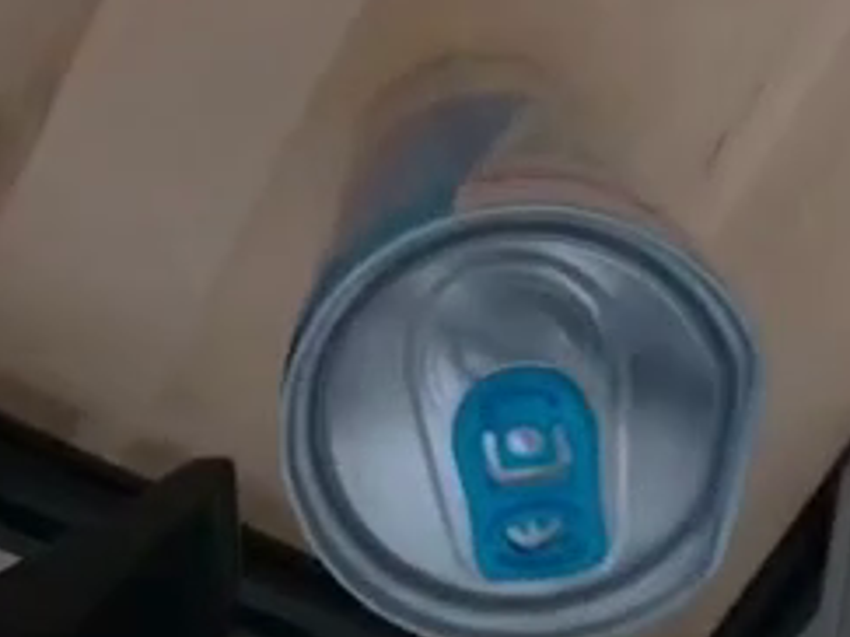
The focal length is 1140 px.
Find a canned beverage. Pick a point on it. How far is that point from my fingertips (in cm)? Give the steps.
Where the fingertips would meet: at (584, 521), depth ≈ 11.0 cm
Canned beverage: at (522, 365), depth ≈ 12.2 cm
Forward = object depth - fingertip depth = 12.2 - 11.0 = 1.2 cm
Right of the fingertips ≈ -0.5 cm
Down from the fingertips ≈ -1.4 cm
Distance = √(forward² + right² + down²) = √(1.2² + (-0.5)² + (-1.4)²) = 1.9 cm
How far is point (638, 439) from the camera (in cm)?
12.6
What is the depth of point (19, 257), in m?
0.25
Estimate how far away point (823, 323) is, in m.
0.27
